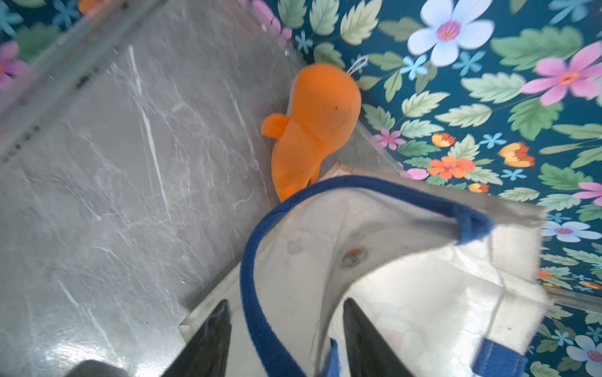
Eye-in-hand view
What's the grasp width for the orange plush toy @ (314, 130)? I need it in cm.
9 cm

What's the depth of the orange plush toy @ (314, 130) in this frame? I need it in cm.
29 cm

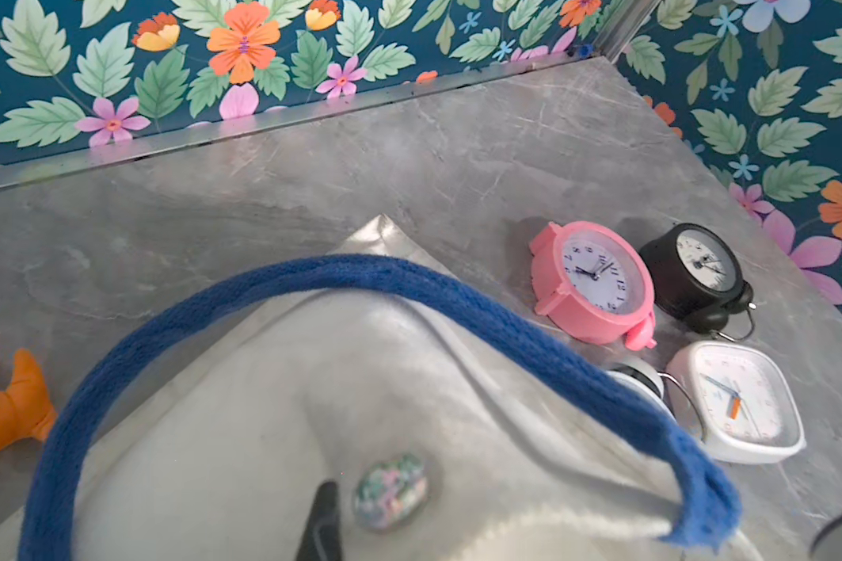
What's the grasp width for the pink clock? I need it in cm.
12 cm

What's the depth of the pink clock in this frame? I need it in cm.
51 cm

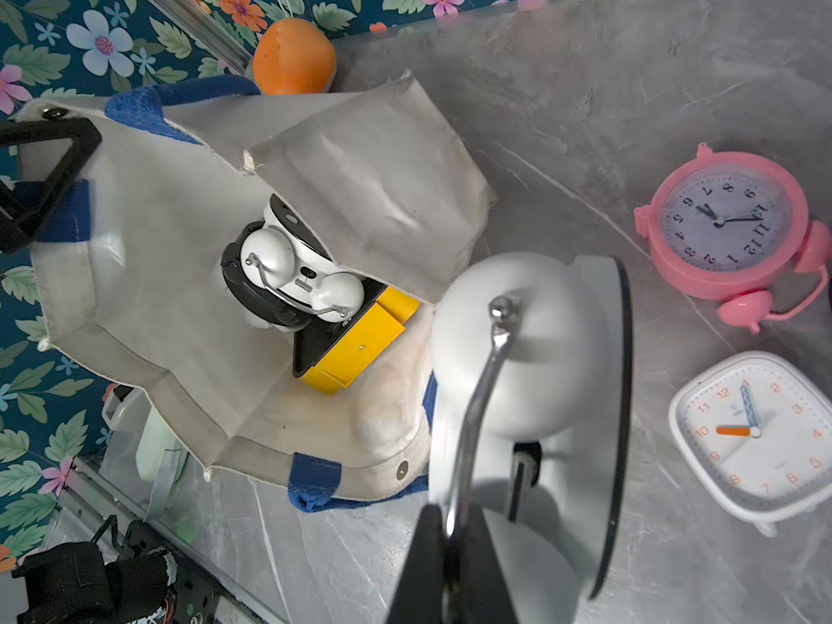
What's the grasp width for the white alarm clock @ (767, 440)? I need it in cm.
10 cm

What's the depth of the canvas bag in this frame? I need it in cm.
26 cm

